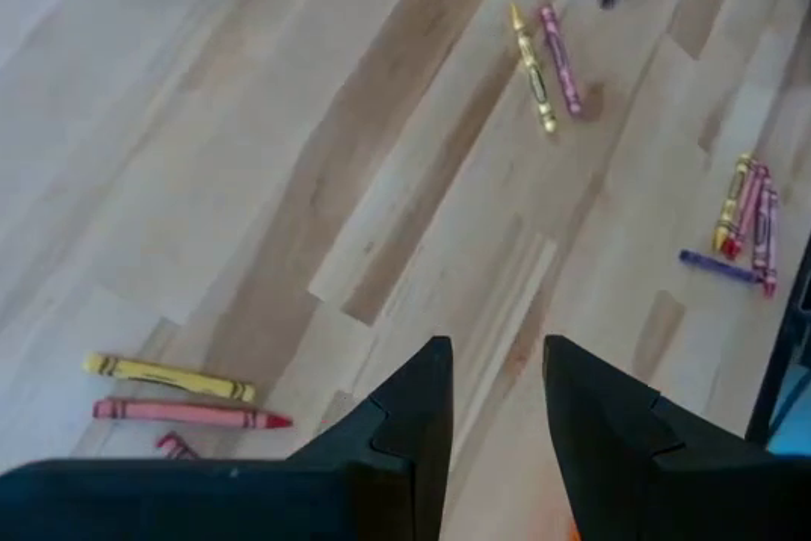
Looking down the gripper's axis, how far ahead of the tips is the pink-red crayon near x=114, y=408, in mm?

107 millimeters

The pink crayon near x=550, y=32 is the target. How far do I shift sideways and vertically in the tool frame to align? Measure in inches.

2.2 inches right, then 4.0 inches up

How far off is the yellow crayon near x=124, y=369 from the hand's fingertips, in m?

0.223 meters

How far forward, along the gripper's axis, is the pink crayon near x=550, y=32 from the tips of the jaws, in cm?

29.5 centimeters

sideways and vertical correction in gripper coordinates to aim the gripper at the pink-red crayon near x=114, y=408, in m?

0.182 meters left, then 0.089 meters down

